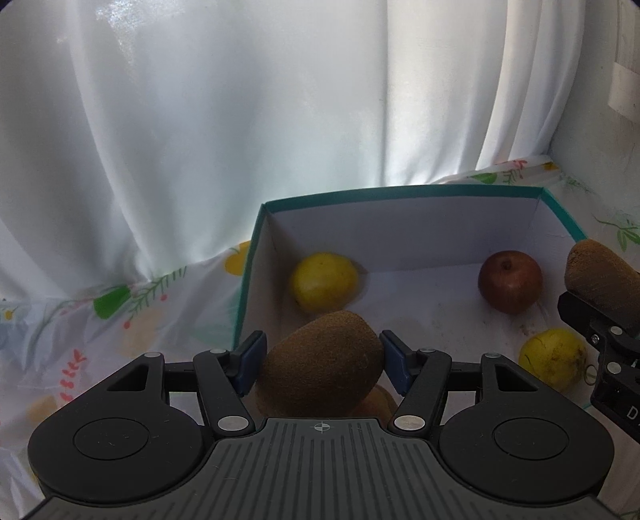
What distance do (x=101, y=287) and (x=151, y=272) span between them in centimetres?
7.5

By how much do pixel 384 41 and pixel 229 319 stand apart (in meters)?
0.334

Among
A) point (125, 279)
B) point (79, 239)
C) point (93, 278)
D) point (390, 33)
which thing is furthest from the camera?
point (125, 279)

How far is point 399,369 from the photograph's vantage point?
0.104 metres

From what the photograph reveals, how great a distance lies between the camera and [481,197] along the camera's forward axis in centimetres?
24.7

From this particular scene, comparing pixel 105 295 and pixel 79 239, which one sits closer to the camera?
pixel 79 239

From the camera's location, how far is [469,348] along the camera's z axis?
0.247 m

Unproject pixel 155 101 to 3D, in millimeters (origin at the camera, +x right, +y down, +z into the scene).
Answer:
(-144, -142, 204)

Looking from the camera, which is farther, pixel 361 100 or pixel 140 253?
pixel 140 253

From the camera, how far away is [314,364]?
11.4 cm

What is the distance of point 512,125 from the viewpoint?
37.0 cm

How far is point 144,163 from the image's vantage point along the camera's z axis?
237 mm

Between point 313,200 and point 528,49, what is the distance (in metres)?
0.391

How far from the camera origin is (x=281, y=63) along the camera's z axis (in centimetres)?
23.2

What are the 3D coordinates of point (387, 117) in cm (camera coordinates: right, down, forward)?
(7.9, -17.1, 31.3)

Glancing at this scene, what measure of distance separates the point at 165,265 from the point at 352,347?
305mm

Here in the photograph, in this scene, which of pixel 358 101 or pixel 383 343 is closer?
pixel 383 343

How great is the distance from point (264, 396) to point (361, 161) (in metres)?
0.305

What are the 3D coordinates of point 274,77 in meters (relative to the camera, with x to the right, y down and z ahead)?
(-0.043, -0.176, 0.240)

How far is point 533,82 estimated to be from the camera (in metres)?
0.322

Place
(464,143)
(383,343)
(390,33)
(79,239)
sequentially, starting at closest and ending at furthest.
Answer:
(383,343) < (390,33) < (79,239) < (464,143)

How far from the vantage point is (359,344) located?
0.121 metres

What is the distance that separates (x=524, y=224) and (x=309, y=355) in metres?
0.280
